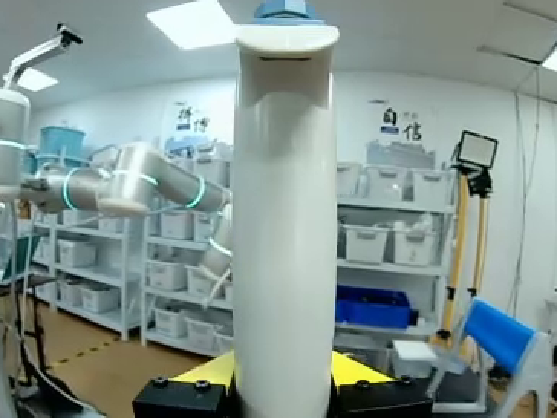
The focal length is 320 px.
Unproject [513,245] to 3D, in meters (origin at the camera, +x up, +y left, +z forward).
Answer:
(-0.277, -2.036, 2.251)

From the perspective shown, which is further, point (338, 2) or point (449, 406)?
point (338, 2)

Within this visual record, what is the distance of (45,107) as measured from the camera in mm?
3857

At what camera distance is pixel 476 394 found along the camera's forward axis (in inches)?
23.46

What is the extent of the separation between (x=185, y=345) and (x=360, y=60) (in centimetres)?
281.3

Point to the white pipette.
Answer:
(285,230)

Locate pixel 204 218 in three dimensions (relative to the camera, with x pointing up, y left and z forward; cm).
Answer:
(-6.6, 57.6, 246.8)

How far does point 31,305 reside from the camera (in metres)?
2.809

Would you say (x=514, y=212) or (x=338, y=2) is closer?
(x=338, y=2)

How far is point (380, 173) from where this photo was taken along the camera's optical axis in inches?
83.65

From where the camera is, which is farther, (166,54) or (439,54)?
(166,54)

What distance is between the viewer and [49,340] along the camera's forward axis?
211.8 cm

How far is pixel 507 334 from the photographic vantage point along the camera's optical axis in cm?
37.2

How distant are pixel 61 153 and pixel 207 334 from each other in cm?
259.6

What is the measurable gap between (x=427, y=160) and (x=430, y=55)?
0.894 meters

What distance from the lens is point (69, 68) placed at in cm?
274.8

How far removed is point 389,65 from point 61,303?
402.1 cm

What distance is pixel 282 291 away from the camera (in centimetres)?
7.7
